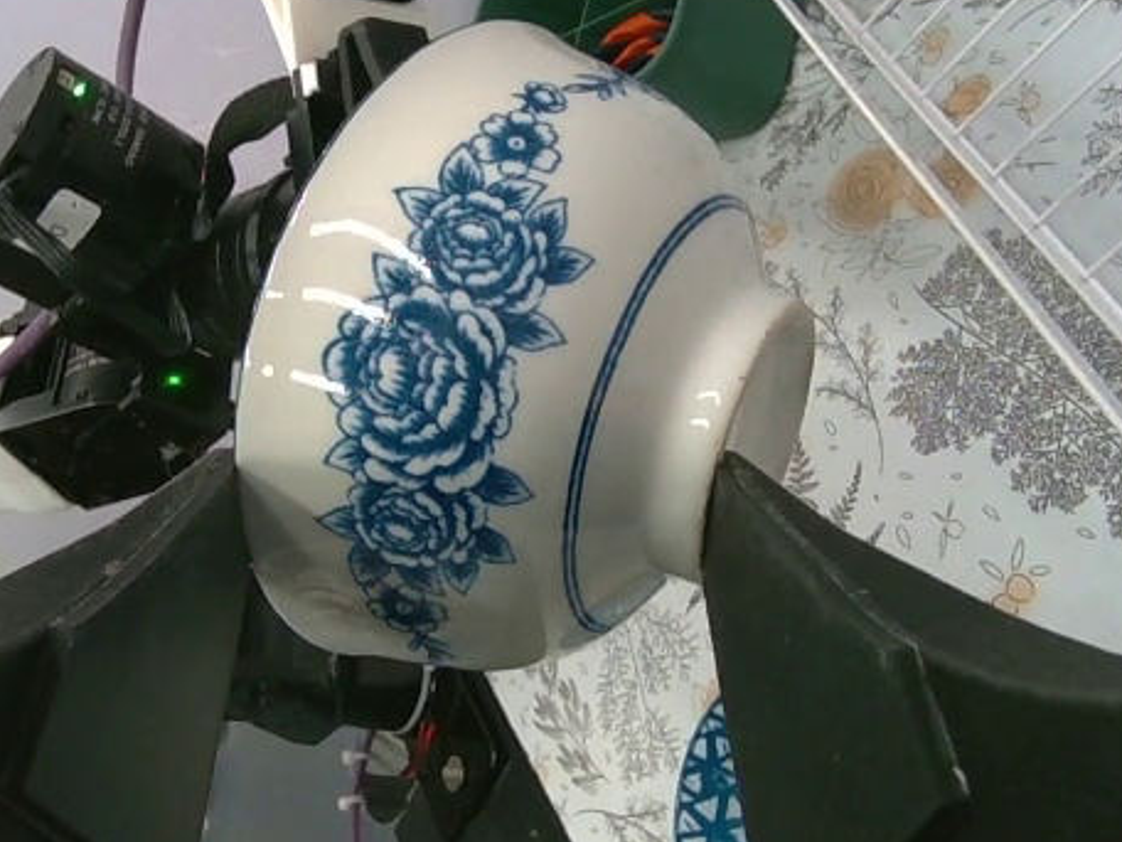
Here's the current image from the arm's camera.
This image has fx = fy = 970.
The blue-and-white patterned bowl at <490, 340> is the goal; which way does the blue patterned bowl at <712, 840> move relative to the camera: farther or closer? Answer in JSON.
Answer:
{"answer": "closer"}
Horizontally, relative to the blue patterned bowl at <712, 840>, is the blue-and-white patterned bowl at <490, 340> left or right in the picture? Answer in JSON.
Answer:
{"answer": "left"}
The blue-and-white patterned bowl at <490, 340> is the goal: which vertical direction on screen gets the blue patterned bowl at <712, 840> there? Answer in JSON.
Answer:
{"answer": "up"}
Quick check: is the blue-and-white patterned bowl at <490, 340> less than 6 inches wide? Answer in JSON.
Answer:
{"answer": true}
